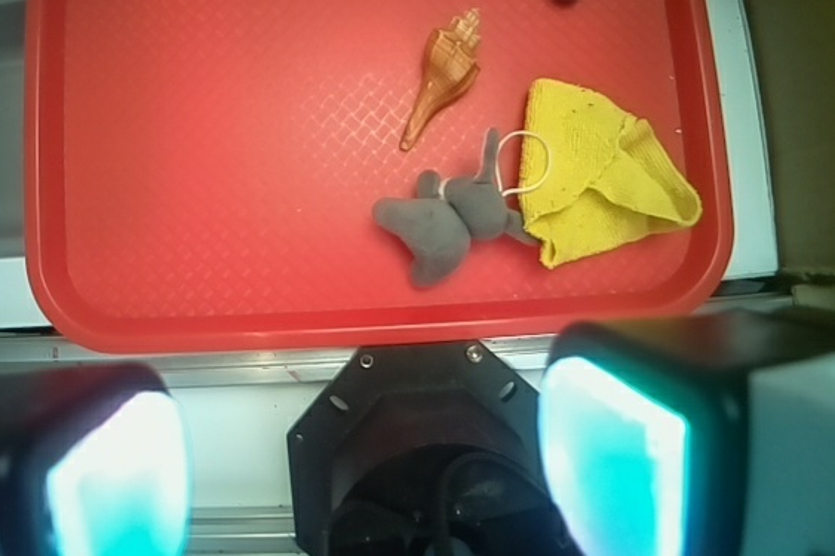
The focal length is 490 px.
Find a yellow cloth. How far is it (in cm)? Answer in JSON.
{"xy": [613, 192], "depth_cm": 26.1}
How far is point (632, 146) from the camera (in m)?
0.273
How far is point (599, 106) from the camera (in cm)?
27.1
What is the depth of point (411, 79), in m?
0.296
